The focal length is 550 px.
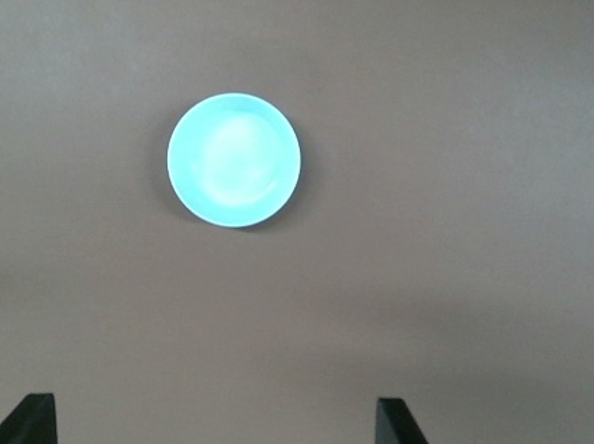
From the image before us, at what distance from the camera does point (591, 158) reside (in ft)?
1.795

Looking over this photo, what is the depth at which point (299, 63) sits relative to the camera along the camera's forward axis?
1.713ft

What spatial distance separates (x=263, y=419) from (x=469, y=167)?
12.92 inches

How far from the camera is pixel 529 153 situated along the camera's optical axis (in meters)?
0.544

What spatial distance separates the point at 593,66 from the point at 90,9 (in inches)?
19.11

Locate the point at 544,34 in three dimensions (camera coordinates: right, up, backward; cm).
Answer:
(23.4, 17.9, -53.0)

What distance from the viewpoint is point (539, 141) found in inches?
21.37

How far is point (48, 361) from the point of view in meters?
0.547

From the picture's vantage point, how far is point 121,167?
526 millimetres

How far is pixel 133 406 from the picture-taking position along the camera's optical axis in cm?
55.8

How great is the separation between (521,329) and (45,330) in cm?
48.4

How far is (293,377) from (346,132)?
25.3 centimetres

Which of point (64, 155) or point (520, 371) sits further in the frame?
point (520, 371)

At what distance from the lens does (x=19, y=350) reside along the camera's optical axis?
54.4 centimetres

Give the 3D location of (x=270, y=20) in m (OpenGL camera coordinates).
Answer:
(-0.025, 0.193, -0.516)

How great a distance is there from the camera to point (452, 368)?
1.863ft

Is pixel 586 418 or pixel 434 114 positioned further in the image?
pixel 586 418

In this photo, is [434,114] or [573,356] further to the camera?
[573,356]

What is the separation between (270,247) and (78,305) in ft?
0.675

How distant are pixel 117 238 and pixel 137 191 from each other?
0.168 ft

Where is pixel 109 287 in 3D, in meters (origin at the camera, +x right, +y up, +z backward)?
(-0.191, -0.066, -0.541)
